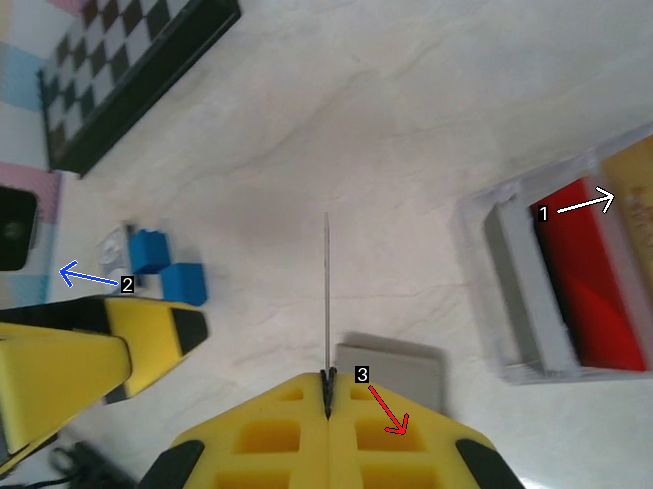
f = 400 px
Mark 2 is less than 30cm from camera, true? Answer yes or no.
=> no
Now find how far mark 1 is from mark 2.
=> 67cm
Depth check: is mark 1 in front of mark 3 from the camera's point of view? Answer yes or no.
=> no
